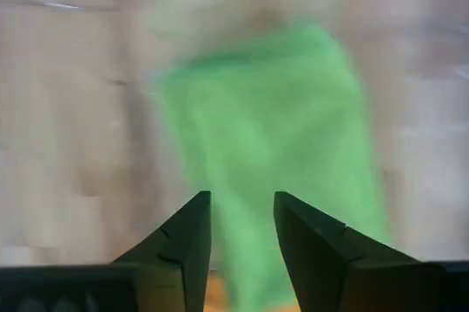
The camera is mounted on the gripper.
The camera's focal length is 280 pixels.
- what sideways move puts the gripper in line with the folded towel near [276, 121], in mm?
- Right by 20 millimetres
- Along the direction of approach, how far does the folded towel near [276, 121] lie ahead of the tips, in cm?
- 6.2 centimetres
